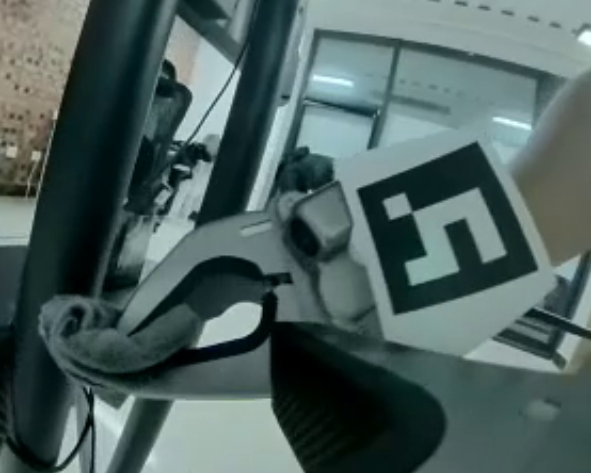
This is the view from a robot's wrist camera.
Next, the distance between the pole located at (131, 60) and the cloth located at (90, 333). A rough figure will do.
The Euclidean distance from the pole located at (131, 60) to the cloth located at (90, 333) measures 14 cm.
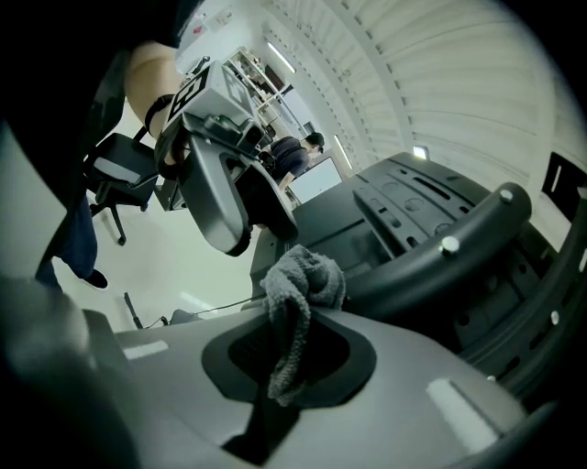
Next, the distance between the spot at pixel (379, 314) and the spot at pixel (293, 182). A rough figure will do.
The Euclidean distance from the spot at pixel (379, 314) to the spot at pixel (293, 182) measures 256 cm.
